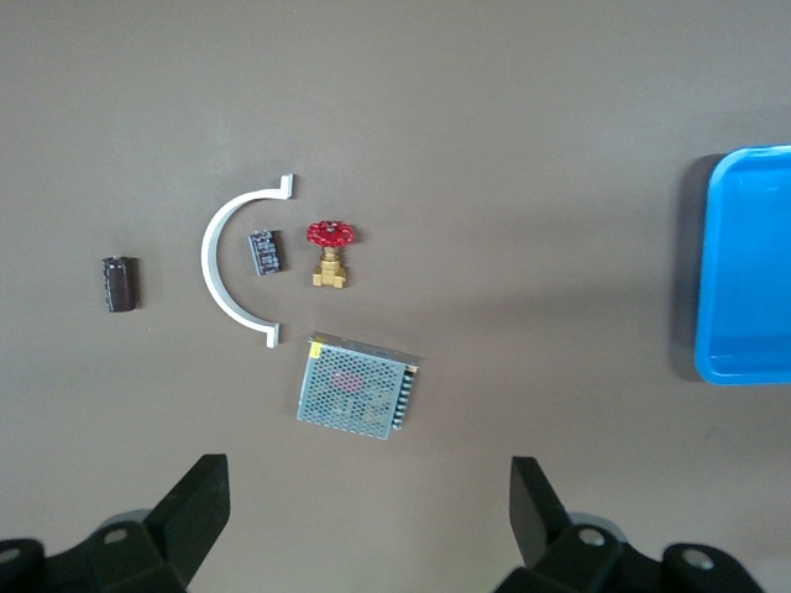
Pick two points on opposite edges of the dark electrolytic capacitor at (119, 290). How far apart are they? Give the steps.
True size: about 6.3 cm
Edge pixels: (119, 257), (119, 311)
Size in the image = 311 - 257 = 54 px
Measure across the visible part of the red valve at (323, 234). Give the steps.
True size: about 4.9 cm
Edge pixels: (307, 234), (352, 234)
Size in the image = 352 - 307 = 45 px
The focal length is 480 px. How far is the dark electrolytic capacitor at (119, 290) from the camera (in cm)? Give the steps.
Distance from the camera = focal length * true size / size in the image = 480 * 6.3 / 54 = 56.0 cm
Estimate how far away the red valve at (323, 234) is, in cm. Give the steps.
Distance from the camera = focal length * true size / size in the image = 480 * 4.9 / 45 = 52.3 cm
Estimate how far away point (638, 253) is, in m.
0.549
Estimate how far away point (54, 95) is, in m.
0.526
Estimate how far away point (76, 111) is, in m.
0.529
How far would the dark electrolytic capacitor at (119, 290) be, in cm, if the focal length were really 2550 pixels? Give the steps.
Distance from the camera = focal length * true size / size in the image = 2550 * 6.3 / 54 = 297.5 cm
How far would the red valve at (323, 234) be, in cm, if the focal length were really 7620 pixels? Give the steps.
Distance from the camera = focal length * true size / size in the image = 7620 * 4.9 / 45 = 829.7 cm
